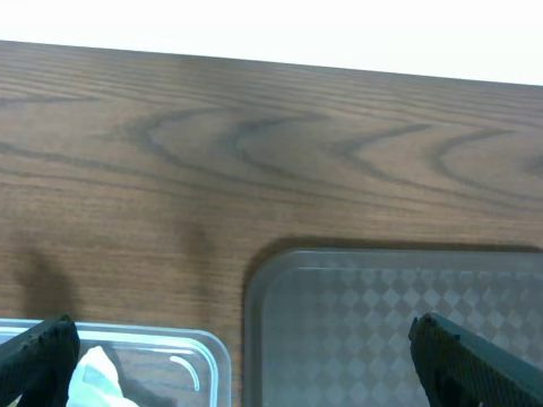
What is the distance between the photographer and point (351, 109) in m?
0.381

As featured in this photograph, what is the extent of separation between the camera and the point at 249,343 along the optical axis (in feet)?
0.915

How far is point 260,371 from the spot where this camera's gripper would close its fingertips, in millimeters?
201

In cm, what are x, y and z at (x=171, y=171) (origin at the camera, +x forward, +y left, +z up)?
(32.6, 9.1, 2.9)

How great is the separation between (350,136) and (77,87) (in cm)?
27.2

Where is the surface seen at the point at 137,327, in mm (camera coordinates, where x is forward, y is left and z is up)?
(274, 103, -95)

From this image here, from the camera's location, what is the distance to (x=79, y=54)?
361mm

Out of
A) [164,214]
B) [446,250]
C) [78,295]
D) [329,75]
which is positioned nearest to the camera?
[78,295]

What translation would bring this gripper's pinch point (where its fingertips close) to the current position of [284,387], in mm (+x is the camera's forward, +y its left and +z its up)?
(178, -17, -103)

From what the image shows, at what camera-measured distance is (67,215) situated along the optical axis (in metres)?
0.298

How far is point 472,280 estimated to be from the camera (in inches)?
12.84

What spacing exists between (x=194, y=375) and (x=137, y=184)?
0.164 m

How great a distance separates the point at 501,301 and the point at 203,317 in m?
0.252

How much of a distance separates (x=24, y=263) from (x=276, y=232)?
0.676ft

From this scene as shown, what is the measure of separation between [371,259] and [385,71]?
0.702ft

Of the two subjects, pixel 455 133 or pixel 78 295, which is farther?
pixel 455 133

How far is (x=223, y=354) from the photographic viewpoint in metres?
0.275

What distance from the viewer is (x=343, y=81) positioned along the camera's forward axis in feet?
1.291

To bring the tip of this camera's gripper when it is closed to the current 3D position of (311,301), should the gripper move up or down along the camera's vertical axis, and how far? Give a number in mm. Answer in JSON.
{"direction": "down", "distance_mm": 45}

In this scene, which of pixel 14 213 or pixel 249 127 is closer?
pixel 14 213

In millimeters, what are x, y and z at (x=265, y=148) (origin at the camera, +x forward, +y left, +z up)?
(349, 7, 52)

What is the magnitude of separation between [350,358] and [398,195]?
15.4 cm

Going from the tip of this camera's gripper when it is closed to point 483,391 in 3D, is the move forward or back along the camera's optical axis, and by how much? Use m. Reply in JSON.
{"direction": "back", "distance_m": 0.023}

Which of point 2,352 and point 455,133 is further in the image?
point 455,133

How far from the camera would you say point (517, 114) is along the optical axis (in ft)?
1.343

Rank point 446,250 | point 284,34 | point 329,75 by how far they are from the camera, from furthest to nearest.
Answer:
point 329,75, point 284,34, point 446,250

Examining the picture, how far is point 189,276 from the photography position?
0.294 metres
